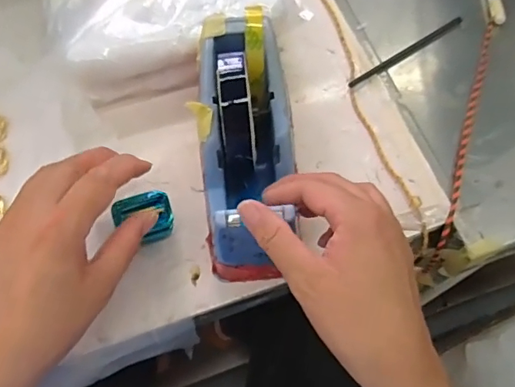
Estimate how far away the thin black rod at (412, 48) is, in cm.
49.8
